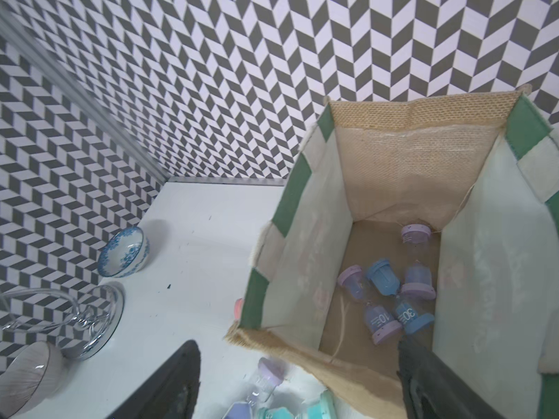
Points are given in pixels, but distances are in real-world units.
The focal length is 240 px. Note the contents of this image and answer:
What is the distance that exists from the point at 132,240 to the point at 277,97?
0.453 m

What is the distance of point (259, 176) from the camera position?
55.6 centimetres

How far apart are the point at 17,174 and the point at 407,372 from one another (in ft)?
2.278

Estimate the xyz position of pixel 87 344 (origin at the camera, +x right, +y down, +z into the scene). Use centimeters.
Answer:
(-37.9, 24.9, 44.8)

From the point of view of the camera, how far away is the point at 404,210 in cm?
35.0

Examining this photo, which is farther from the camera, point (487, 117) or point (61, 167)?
point (61, 167)

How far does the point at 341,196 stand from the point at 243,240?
9.01 inches

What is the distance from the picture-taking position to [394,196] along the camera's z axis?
12.97 inches

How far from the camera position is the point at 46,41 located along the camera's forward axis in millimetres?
449

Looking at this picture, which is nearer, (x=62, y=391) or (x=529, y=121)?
(x=529, y=121)

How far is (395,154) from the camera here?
275mm

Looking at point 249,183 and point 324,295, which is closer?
point 324,295

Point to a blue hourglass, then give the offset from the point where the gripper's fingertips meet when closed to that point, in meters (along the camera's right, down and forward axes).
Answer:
(383, 277), offset (0.138, 0.033, 0.227)

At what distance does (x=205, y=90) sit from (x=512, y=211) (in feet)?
1.437

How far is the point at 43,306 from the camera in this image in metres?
0.503

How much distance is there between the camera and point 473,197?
269mm

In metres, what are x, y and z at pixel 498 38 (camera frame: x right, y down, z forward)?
(0.217, -0.158, 0.241)

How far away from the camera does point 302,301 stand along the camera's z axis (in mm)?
253
